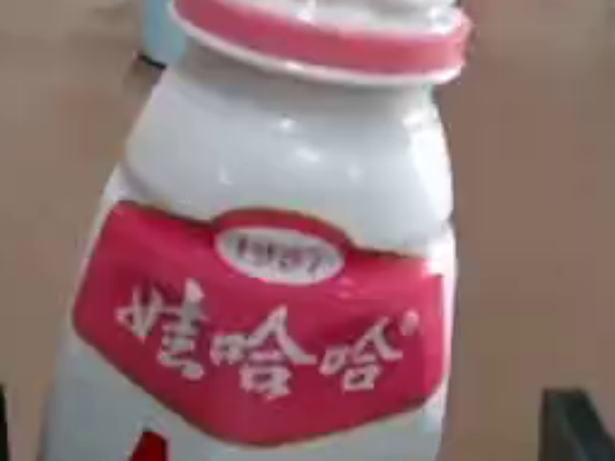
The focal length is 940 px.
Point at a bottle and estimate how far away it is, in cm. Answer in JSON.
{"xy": [242, 324], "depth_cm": 11.6}
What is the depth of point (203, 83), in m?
0.12
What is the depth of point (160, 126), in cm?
12.2
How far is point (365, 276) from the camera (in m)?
0.12
